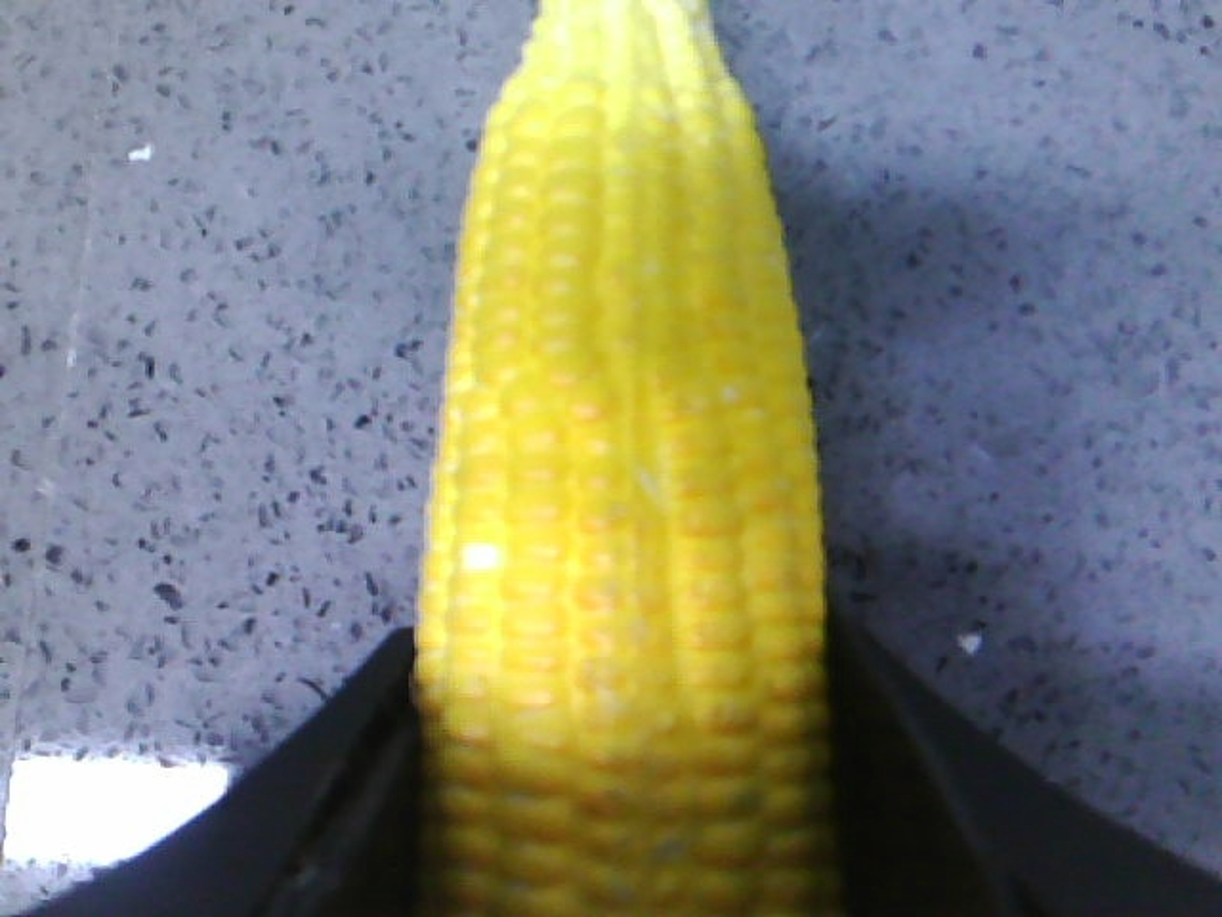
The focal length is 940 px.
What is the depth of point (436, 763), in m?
0.082
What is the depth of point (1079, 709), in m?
0.140
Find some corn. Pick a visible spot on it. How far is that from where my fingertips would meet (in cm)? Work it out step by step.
Where the fingertips would meet: pixel (629, 694), depth ≈ 11.7 cm
Corn: pixel (621, 631), depth ≈ 8.7 cm
Ahead = object depth − fingertip depth = 8.7 − 11.7 = -3.0 cm
Right of the fingertips ≈ -0.1 cm
Down from the fingertips ≈ -1.4 cm
Total distance = √(ahead² + right² + down²) = √((-3.0)² + (-0.1)² + (-1.4)²) = 3.3 cm
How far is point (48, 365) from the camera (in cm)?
14.1
